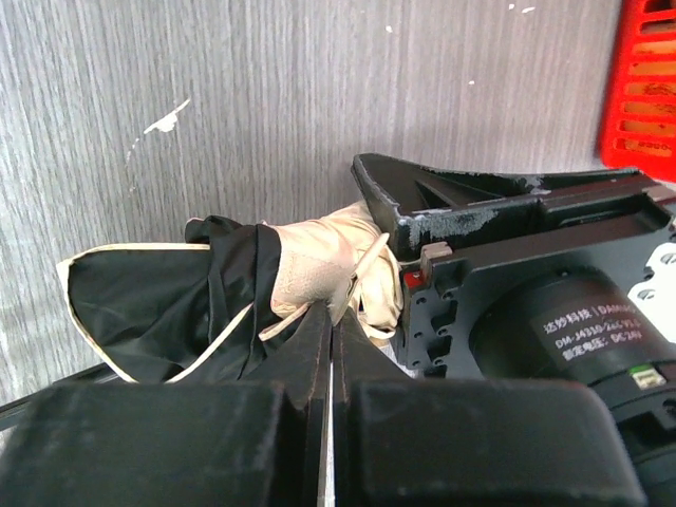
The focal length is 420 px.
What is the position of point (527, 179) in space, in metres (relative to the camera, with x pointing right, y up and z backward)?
(0.075, 0.030, -0.165)

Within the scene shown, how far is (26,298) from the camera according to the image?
0.547 ft

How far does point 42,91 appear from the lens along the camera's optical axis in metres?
0.15

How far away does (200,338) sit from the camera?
133 mm

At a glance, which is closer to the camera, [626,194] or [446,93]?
[626,194]

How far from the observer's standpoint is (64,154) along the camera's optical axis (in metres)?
0.16

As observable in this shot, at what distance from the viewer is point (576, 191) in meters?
0.15

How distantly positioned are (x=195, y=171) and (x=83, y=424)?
17.1cm

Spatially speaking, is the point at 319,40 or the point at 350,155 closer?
the point at 319,40

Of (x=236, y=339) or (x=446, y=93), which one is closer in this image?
(x=236, y=339)

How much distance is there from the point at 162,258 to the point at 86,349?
91 millimetres

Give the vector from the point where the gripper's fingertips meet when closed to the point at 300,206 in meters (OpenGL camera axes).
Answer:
(-0.018, 0.043, -0.074)

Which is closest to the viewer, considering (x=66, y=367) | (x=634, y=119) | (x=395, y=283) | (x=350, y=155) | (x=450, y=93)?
(x=395, y=283)

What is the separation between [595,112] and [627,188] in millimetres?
250

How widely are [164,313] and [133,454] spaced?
0.11 m

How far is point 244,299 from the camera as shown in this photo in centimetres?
13.0

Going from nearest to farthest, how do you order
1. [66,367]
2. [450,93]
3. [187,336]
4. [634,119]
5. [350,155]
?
[187,336], [66,367], [350,155], [450,93], [634,119]

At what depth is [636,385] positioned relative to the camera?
109mm

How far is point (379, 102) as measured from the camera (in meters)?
0.23

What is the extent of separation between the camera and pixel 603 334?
0.12m

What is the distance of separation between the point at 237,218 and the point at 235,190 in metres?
0.01

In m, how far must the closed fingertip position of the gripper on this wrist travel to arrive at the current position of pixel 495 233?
0.07

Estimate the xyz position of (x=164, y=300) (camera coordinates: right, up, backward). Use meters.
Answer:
(-0.054, -0.015, -0.128)

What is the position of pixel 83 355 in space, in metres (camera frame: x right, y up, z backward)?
(-0.116, -0.046, -0.185)

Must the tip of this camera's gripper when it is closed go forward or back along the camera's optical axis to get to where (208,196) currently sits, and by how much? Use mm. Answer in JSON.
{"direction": "forward", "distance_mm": 45}

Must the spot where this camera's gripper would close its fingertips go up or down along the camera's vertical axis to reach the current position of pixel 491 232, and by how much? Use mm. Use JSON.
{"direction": "up", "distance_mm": 25}

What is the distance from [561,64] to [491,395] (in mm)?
348
